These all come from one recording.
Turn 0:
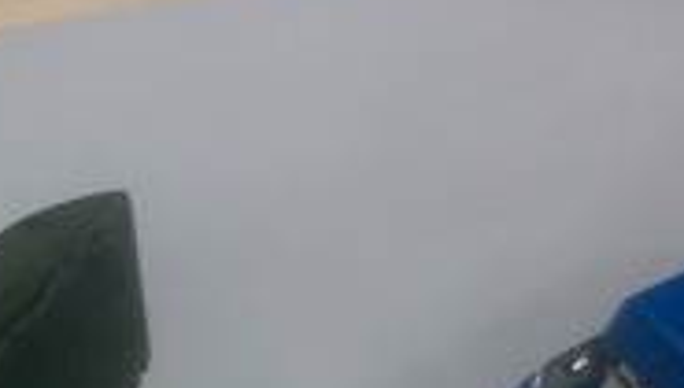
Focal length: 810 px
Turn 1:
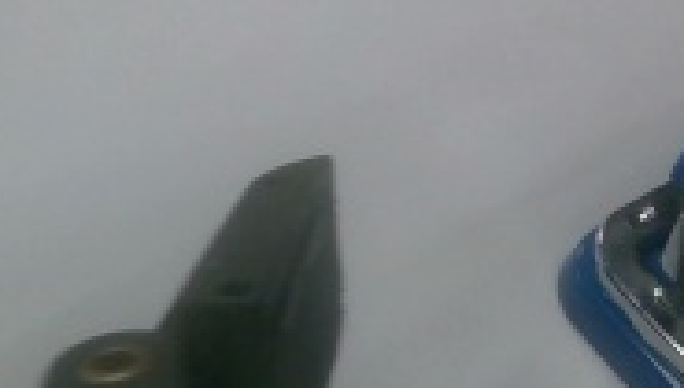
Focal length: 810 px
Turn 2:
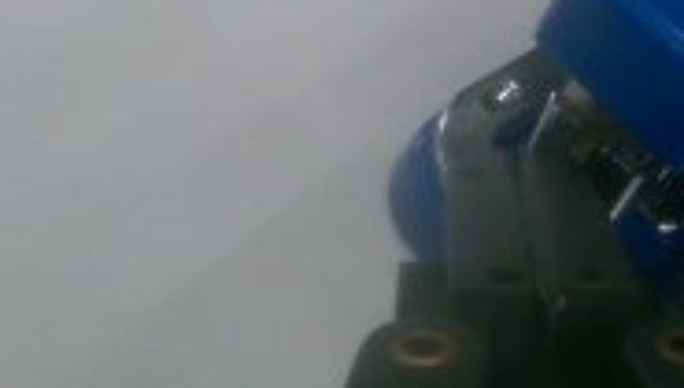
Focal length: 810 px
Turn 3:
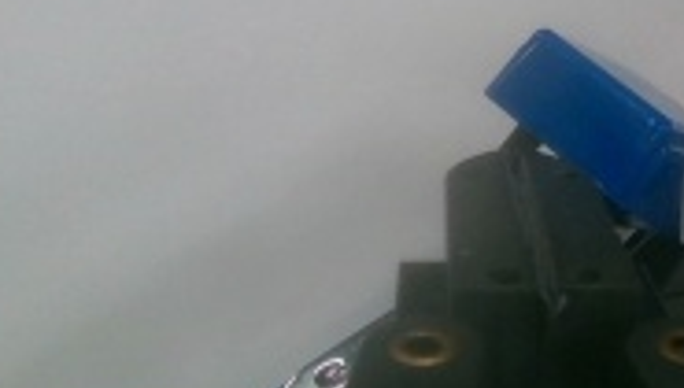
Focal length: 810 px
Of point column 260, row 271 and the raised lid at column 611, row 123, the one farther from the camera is point column 260, row 271.
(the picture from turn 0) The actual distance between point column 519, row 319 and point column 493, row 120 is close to 9.1 cm.
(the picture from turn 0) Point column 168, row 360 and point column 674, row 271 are 15.0 cm apart.
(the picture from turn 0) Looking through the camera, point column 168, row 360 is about 20.0 cm away.
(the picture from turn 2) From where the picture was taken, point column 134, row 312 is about 12.0 cm away.
